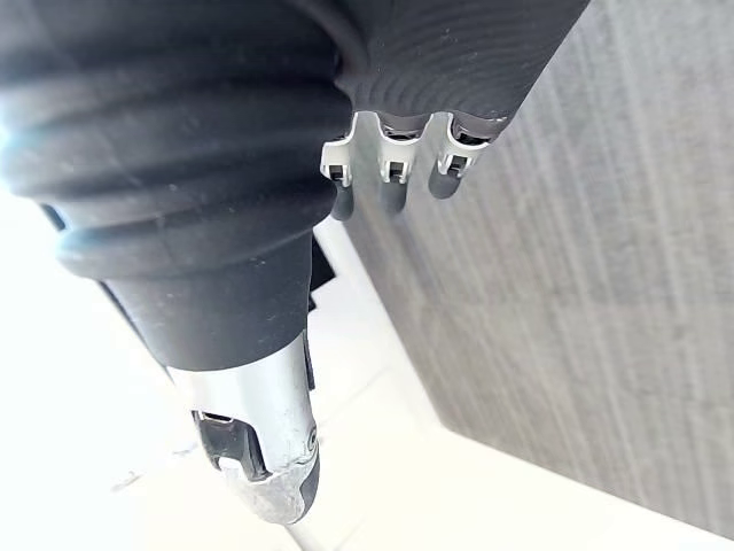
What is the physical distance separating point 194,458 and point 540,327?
1.429 meters

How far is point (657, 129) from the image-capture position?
1.618 feet

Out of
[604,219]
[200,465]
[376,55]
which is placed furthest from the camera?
[200,465]

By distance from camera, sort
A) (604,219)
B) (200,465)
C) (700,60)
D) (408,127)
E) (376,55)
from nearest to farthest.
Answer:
(376,55) → (408,127) → (700,60) → (604,219) → (200,465)

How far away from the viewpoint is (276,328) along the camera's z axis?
0.064 meters

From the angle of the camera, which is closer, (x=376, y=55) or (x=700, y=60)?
(x=376, y=55)

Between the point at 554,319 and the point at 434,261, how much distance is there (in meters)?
0.342

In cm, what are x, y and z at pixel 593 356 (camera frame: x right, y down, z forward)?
(54.6, 15.0, 79.9)

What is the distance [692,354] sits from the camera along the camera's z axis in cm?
63.9

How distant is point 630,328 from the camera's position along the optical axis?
702 mm

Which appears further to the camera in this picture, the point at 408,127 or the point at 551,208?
the point at 551,208

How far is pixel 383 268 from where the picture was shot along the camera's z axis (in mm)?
1218

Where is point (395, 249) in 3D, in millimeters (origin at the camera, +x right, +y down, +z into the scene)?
(123, -133, 1111)

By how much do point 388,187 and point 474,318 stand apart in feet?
2.972

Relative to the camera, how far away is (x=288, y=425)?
7.3cm

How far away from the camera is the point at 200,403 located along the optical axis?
0.215 ft

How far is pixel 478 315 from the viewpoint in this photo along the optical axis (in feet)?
3.265

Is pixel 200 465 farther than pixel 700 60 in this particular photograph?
Yes

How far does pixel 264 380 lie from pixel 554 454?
1.303 metres

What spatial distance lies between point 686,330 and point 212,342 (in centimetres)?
84.1

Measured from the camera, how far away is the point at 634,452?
2.808ft

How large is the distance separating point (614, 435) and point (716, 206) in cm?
63.3

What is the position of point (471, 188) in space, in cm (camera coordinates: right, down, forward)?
(26.0, -23.1, 78.2)
